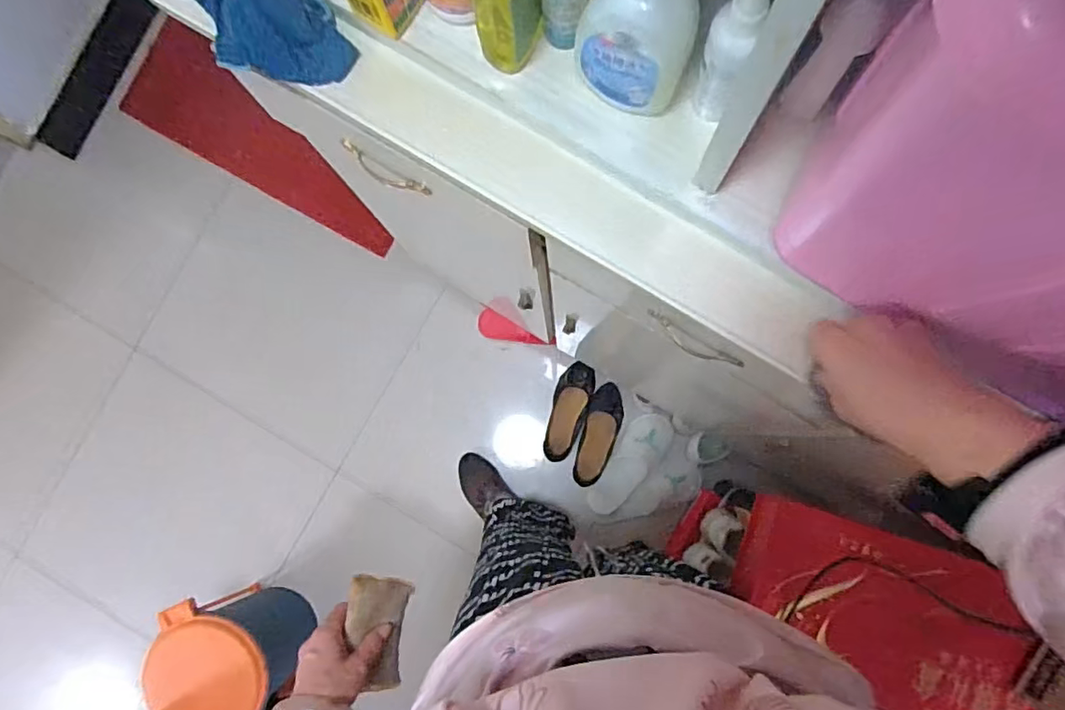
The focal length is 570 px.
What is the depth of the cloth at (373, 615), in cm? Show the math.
Endpoints: (384, 577), (367, 691)
Physical size ~ 12.2 cm
Apparent size = sqrt((384 - 367)**2 + (691 - 577)**2) = 115 px
Distance from the camera = focal length * physical size / apparent size = 570 * 12.2 / 115 = 60.5 cm
